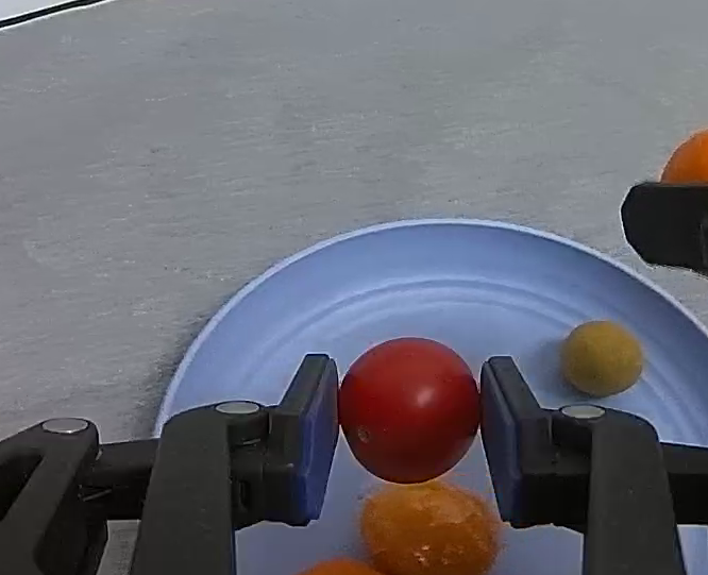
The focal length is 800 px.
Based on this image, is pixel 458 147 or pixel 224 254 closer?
pixel 224 254

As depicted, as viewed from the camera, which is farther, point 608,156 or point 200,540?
point 608,156

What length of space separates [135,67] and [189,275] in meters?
0.123

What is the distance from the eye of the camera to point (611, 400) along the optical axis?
0.899 feet

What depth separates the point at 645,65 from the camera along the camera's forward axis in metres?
0.398

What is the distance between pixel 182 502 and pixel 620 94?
0.356 m

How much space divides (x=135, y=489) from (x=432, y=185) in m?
0.252

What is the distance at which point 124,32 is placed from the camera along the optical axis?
1.208 ft

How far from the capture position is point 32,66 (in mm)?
349

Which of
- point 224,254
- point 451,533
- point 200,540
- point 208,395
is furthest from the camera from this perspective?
point 224,254

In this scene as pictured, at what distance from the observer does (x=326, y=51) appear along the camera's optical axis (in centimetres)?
37.5

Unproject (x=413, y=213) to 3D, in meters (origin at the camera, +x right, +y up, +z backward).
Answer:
(0.024, 0.030, -0.323)

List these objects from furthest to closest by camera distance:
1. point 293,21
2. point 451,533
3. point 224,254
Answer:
1. point 293,21
2. point 224,254
3. point 451,533

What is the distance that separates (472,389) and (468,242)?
0.484 ft

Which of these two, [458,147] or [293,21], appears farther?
[293,21]

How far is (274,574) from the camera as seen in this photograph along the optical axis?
8.93 inches

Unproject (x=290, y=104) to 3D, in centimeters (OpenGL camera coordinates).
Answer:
(-2.9, 8.2, -35.2)

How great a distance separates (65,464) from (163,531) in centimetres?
1.9

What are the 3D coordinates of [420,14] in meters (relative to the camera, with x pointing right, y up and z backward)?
(0.034, 0.143, -0.400)

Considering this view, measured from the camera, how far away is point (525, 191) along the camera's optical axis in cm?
33.6

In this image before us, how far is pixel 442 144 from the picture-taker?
1.138 ft

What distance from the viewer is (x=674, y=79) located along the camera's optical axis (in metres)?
0.394

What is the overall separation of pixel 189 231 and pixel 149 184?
0.030 meters
